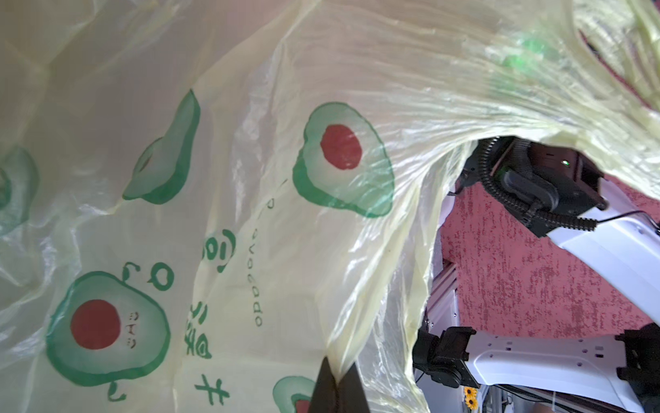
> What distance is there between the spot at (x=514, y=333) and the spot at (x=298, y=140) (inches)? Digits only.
33.8
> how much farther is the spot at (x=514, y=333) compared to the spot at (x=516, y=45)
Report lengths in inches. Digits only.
24.4
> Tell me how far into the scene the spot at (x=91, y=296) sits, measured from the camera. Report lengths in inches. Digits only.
4.7
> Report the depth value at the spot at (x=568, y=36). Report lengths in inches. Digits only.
3.1
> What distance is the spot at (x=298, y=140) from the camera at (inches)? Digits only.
3.5
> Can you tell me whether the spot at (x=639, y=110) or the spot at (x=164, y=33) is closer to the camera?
spot at (x=639, y=110)
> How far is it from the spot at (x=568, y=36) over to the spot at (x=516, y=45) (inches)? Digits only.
0.6
